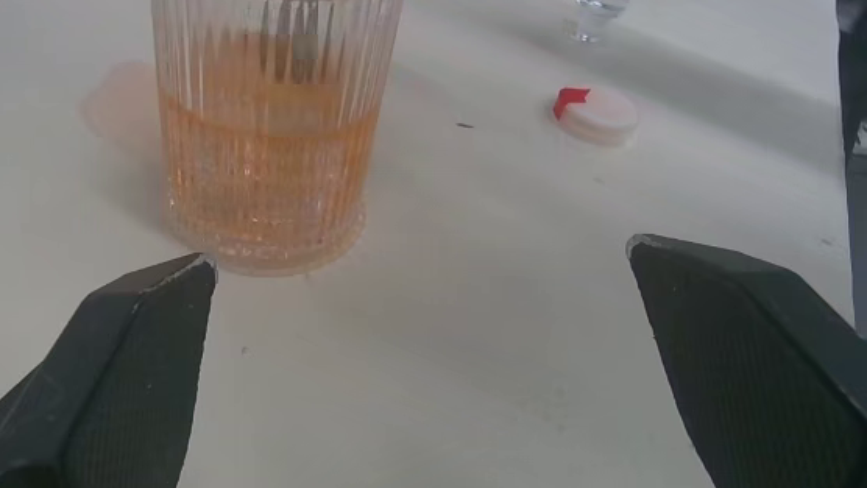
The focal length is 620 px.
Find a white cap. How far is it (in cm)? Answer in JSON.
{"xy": [594, 114], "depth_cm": 28.4}
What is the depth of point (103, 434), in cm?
6.2
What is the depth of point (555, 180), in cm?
26.0
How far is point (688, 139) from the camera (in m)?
0.30
